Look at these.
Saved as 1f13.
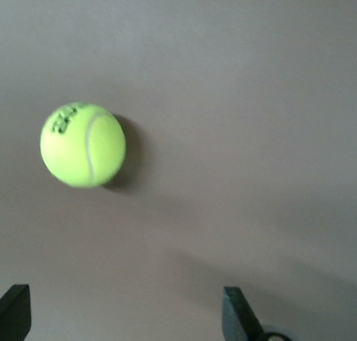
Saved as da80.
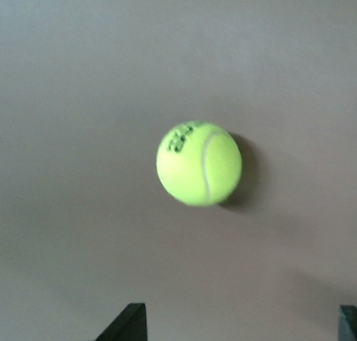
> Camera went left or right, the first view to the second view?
left
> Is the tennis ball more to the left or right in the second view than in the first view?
right
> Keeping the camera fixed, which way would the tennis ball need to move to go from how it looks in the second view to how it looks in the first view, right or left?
left
